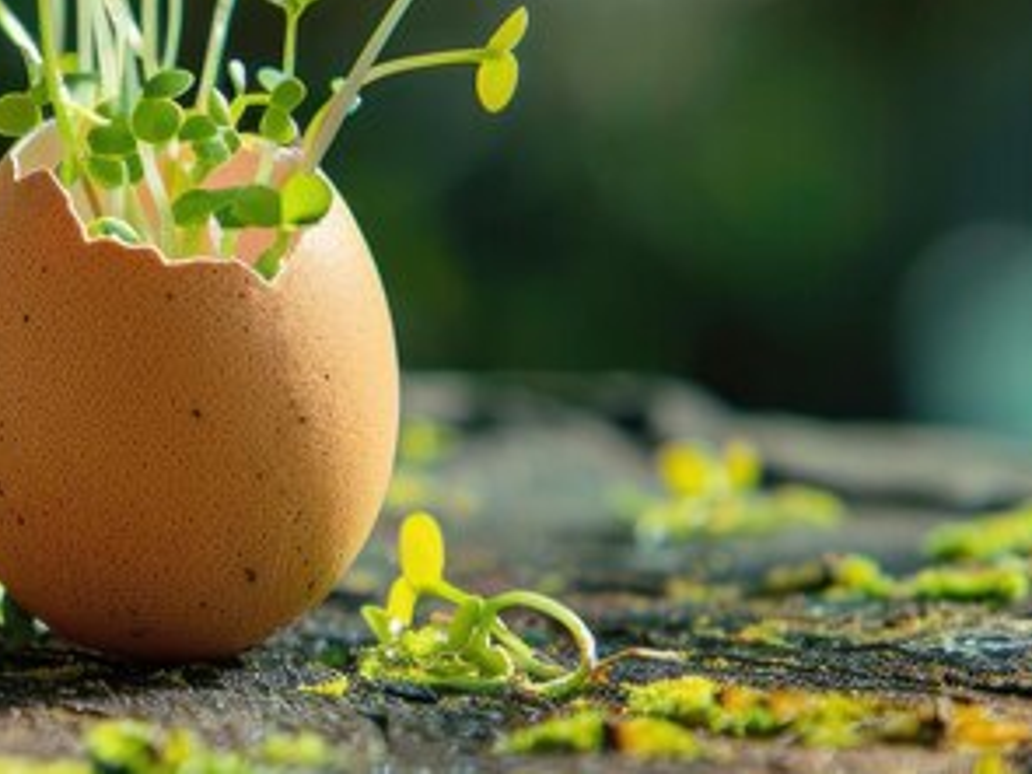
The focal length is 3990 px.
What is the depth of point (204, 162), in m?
0.364
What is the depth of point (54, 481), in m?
0.365
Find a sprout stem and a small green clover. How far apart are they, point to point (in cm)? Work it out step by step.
Sprout stem: pixel (383, 36), depth ≈ 36.8 cm
Small green clover: pixel (467, 632), depth ≈ 36.9 cm
Offset in the image plane ≈ 5.6 cm
Depth offset = 36.9 − 36.8 = 0.1 cm
Straight-line distance = √(offset in the image plane² + depth offset²) = √(5.6² + 0.1²) = 5.6 cm
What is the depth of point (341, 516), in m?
0.369
